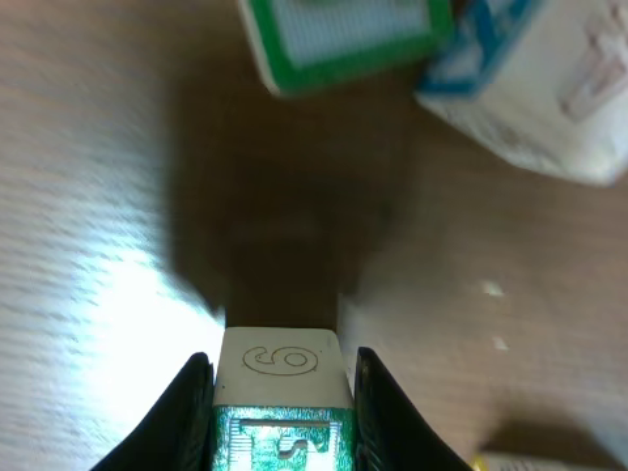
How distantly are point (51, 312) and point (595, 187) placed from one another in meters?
0.14

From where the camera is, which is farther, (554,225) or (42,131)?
(554,225)

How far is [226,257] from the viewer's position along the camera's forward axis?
10.4cm

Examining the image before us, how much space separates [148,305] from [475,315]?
0.09 metres

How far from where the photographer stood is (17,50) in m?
0.08

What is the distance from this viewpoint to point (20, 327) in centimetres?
10.2

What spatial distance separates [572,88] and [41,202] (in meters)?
0.11

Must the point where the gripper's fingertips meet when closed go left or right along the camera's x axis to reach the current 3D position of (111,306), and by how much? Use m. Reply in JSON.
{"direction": "left", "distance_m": 0.043}

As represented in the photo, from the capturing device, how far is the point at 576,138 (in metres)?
0.07

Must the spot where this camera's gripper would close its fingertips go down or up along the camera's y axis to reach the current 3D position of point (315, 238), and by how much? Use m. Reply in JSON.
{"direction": "up", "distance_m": 0.034}

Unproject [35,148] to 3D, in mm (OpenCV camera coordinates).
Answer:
(-63, -20, 90)

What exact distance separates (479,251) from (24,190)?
113 millimetres

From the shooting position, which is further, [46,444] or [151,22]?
[46,444]

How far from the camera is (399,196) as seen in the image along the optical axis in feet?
0.35

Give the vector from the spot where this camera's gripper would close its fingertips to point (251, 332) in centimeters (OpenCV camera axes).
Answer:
(-0.7, -1.0, 1.2)

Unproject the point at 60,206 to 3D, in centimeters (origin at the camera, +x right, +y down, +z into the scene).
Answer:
(-6.0, -0.7, 9.4)

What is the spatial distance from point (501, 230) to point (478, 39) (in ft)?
0.17

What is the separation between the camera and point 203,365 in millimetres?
85

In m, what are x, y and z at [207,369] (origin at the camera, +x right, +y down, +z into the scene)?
(-0.022, 0.028, 0.086)

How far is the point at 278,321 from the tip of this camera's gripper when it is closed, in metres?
0.02

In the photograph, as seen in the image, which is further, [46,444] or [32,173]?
[46,444]

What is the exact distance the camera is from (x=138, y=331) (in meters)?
0.11

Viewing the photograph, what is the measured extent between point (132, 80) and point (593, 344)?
141mm

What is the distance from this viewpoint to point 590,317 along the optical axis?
0.411ft

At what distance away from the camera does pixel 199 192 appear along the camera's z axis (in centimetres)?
9.8
